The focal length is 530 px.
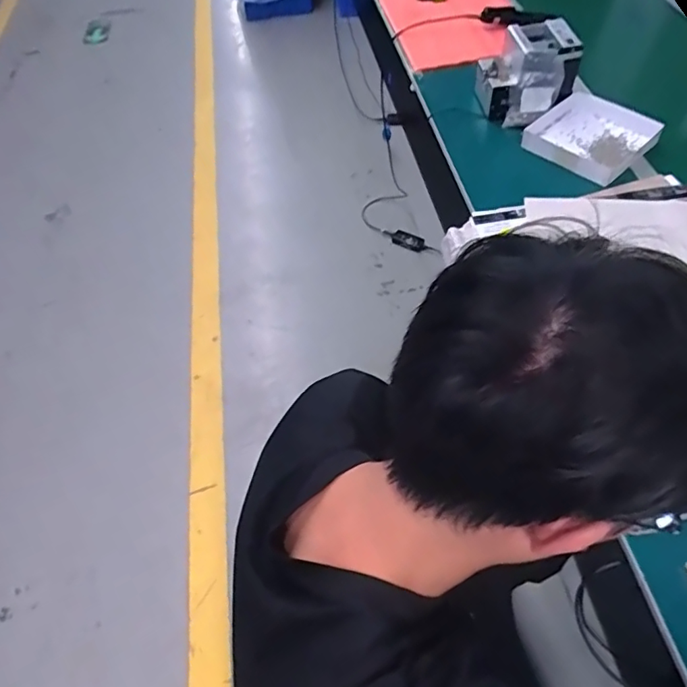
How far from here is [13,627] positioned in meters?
1.288

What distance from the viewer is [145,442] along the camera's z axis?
5.168 ft

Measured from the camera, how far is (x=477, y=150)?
47.25 inches

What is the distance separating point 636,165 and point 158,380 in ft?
4.417

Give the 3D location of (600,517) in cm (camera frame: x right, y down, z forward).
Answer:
(14.0, 9.5, 28.9)

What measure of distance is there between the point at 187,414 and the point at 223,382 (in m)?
0.191

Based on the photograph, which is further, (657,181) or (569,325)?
(657,181)

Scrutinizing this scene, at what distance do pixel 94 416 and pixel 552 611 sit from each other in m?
1.355

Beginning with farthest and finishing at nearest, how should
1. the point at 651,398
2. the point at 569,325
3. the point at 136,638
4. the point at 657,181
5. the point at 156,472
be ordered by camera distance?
the point at 156,472 > the point at 136,638 > the point at 657,181 > the point at 569,325 > the point at 651,398

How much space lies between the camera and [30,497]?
60.44 inches

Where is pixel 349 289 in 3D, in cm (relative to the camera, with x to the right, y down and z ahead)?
(2.1, -19.8, 193.1)

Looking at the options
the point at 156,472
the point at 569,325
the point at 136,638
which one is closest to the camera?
the point at 569,325

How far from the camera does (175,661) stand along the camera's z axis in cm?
123.7

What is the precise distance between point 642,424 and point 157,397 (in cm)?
152.5

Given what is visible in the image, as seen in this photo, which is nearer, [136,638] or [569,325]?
[569,325]

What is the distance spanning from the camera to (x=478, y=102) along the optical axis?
3.848ft

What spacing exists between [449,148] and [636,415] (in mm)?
1072

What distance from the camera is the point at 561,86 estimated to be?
113.4 cm

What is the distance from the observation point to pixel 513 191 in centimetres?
117.7

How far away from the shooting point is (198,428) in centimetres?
168.7

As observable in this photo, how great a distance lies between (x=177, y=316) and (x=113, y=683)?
0.974 m

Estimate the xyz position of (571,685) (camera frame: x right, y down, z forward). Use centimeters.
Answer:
(52.2, 78.3, 121.4)

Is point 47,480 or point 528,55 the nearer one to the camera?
point 528,55
